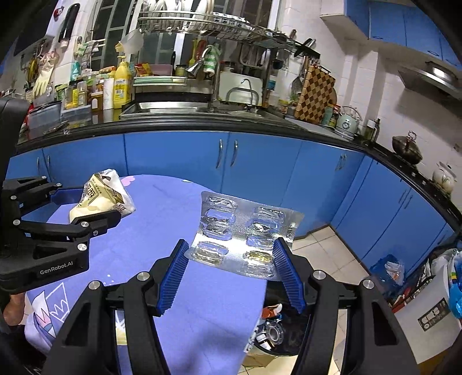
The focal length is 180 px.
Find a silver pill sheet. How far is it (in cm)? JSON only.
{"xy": [245, 234], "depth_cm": 12.1}
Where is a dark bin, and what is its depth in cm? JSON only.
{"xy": [277, 332], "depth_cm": 45.0}
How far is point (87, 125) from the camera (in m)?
0.419
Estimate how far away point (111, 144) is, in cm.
47.9
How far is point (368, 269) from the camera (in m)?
0.993
